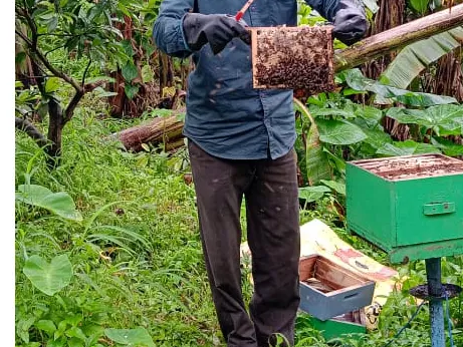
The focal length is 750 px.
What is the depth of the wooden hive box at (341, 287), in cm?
292.6
